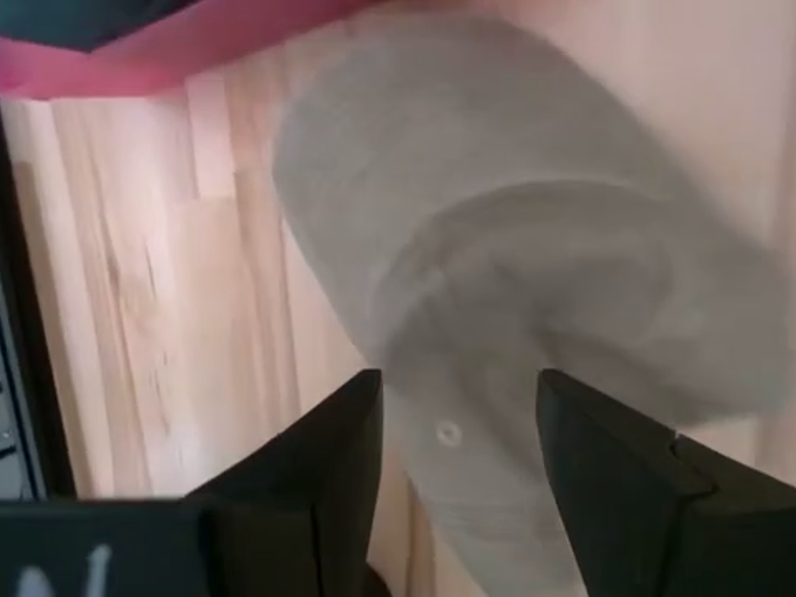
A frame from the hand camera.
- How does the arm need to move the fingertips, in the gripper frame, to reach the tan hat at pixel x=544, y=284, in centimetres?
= 3.2 to the right / 0.2 up / 7.0 forward
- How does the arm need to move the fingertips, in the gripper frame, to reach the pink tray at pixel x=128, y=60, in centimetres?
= 12.5 to the left / 7.4 up / 13.7 forward
